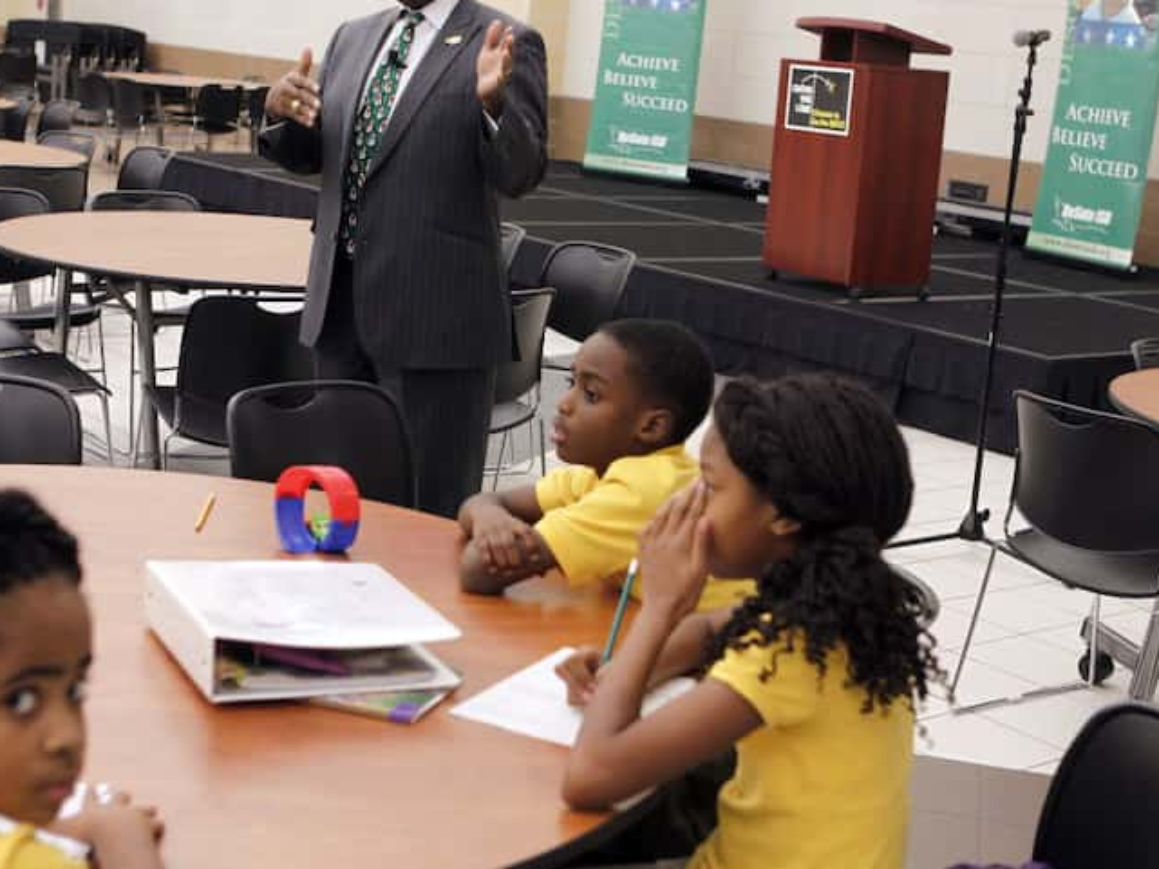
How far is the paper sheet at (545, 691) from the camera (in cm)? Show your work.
Edge pixels: (450, 711), (693, 682)
Real size ≈ 26.2 cm
Size in the image = sqrt((693 - 450)^2 + (711 - 682)^2) = 245 px
Focal length ≈ 1730 px
Distance from the camera = focal length * real size / size in the image = 1730 * 26.2 / 245 = 185.0 cm
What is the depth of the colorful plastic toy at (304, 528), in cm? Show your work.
Edge pixels: (316, 464), (316, 553)
Real size ≈ 11.9 cm
Size in the image = 553 - 464 = 89 px
Distance from the camera = focal length * real size / size in the image = 1730 * 11.9 / 89 = 231.3 cm
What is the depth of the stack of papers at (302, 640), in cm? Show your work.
Edge pixels: (150, 630), (460, 630)
Real size ≈ 33.4 cm
Size in the image = 460 - 150 = 310 px
Distance from the camera = focal length * real size / size in the image = 1730 * 33.4 / 310 = 186.4 cm
